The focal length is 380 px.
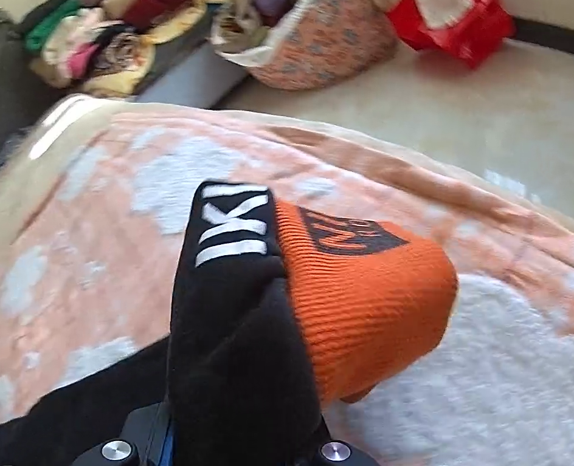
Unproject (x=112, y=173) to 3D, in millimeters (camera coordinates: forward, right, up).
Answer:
(401, -201, 75)

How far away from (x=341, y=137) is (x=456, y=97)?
909 mm

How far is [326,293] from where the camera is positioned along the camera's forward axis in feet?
0.29

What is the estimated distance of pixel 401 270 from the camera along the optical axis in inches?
3.79

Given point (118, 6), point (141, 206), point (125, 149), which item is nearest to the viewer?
point (141, 206)

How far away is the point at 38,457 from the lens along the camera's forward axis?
0.16m

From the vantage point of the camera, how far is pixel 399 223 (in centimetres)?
17.3

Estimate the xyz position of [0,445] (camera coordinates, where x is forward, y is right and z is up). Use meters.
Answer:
(0.181, -0.208, -0.153)

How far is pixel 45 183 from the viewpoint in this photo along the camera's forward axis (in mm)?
589

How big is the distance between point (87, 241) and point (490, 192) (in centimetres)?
33.3

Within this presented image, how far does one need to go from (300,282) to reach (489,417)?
0.09m

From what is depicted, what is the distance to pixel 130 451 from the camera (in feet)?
0.21

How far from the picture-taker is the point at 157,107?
0.52 metres

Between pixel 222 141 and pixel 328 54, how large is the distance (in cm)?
99.8

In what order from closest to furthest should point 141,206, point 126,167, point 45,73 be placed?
1. point 141,206
2. point 126,167
3. point 45,73

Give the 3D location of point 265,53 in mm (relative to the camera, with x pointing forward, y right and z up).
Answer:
(1132, -50, 593)

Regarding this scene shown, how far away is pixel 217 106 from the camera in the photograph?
1.52m

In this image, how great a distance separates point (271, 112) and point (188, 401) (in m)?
1.32

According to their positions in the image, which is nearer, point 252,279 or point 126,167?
point 252,279

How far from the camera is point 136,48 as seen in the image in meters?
1.23

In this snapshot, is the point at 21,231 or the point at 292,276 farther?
the point at 21,231

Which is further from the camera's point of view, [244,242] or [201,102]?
[201,102]

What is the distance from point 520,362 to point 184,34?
1531mm
